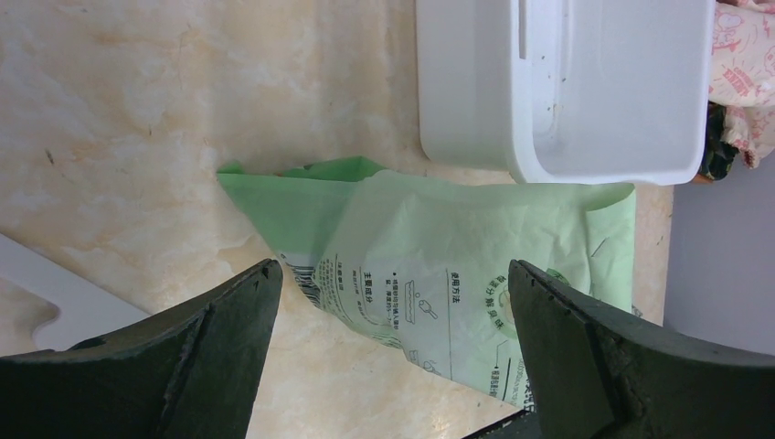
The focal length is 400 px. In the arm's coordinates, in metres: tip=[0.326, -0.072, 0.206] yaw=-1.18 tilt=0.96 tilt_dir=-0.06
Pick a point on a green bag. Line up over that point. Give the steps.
Green bag: pixel (397, 244)
Going straight down, the gripper lands at: (285, 241)
Gap right in the picture ~ 0.036 m
Gap up in the picture ~ 0.004 m
Picture right, in the arm's axes = (cos(yaw), sin(yaw)) = (cos(-1.18), sin(-1.18)) = (0.381, -0.925)
Picture up, in the arm's axes = (-sin(yaw), cos(yaw)) = (0.925, 0.381)
Move = gap right * picture right + gap up * picture up = 0.036 * (0.381, -0.925) + 0.004 * (0.925, 0.381) = (0.017, -0.032) m
New position = tip + move = (0.326, -0.072) + (0.017, -0.032) = (0.343, -0.104) m
Distance to move = sqrt(0.017**2 + (-0.032)**2) = 0.036 m
Lined up before the move (within 0.02 m)? 0.036 >= 0.02, so no
